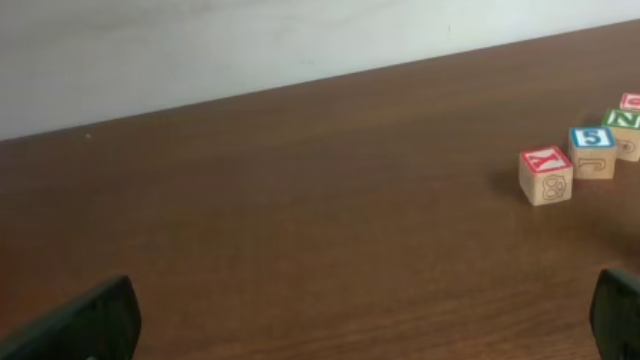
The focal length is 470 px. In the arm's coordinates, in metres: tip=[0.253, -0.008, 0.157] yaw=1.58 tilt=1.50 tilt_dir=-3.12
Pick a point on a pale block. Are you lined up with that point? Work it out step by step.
Pale block: at (546, 167)
Going straight down, the gripper lands: below the image
Gap right in the image ≈ 0.110 m
Gap up in the image ≈ 0.217 m
Image right, in the arm's axes = (cos(yaw), sin(yaw)) = (cos(1.58), sin(1.58)) = (-0.009, 1.000)
Image up, in the arm's axes = (-sin(yaw), cos(yaw)) = (-1.000, -0.009)
Move = gap right × image right + gap up × image up = 0.110 × (-0.009, 1.000) + 0.217 × (-1.000, -0.009) = (-0.218, 0.108) m
Goal = tip + move = (0.253, -0.008) + (-0.218, 0.108) = (0.035, 0.100) m
Length of the move = √((-0.218)² + 0.108²) = 0.243 m
Lined up (within 0.02 m)? 0.243 ≥ 0.02, so no
